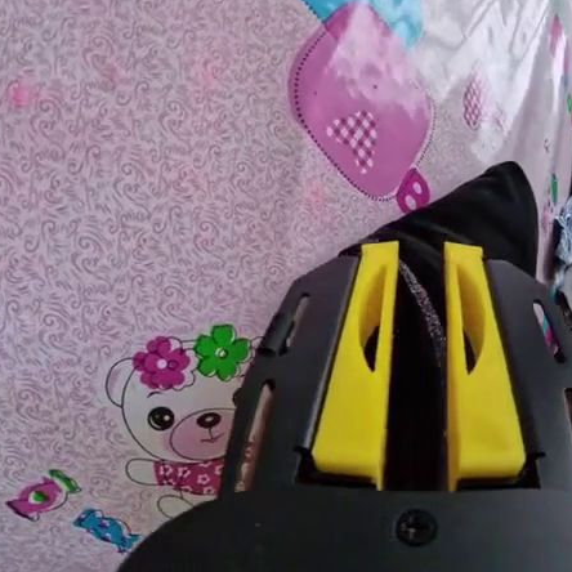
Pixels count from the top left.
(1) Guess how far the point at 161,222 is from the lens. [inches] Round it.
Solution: 6
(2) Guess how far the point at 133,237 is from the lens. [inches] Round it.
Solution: 6
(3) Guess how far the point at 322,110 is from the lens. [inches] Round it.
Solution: 8
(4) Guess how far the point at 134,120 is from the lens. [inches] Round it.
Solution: 6
